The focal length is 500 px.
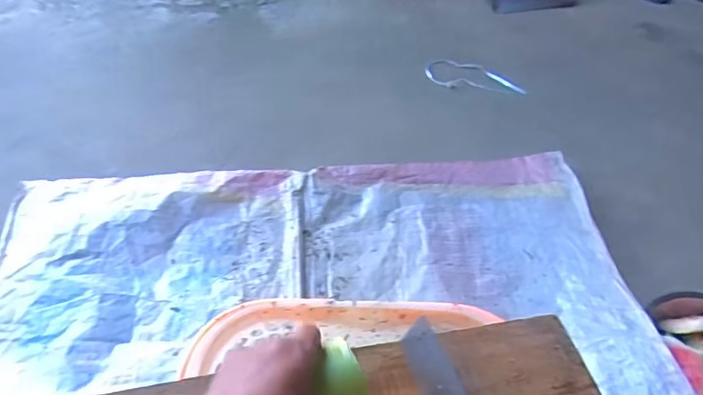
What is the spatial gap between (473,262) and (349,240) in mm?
246

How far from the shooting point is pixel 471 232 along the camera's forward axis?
1.016m

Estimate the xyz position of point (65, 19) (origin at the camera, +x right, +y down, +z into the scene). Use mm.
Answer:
(-911, -569, 1584)

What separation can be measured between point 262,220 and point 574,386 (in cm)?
64.1

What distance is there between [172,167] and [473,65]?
87.7 centimetres

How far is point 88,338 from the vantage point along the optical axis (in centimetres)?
79.7

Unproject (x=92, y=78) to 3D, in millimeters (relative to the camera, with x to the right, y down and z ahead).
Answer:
(-683, -314, 1309)

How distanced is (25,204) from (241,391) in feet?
2.903

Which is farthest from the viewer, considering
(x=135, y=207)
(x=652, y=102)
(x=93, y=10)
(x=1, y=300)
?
(x=93, y=10)

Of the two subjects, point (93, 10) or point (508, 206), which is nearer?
point (508, 206)

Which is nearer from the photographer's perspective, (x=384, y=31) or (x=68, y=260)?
(x=68, y=260)

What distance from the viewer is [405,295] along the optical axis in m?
0.905

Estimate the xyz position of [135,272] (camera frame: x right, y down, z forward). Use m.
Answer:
(-0.389, 0.135, 0.897)

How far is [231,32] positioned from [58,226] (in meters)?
0.827

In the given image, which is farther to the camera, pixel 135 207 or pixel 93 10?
pixel 93 10

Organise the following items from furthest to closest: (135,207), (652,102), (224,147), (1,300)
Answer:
(652,102) → (224,147) → (135,207) → (1,300)

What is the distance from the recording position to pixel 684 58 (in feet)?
5.139

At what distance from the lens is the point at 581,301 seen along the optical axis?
0.885 metres

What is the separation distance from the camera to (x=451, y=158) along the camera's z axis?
1.258 meters

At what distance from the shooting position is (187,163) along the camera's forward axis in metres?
1.130

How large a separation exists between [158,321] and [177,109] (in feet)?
1.938

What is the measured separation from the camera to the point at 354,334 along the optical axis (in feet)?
2.204

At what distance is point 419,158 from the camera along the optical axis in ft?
4.091
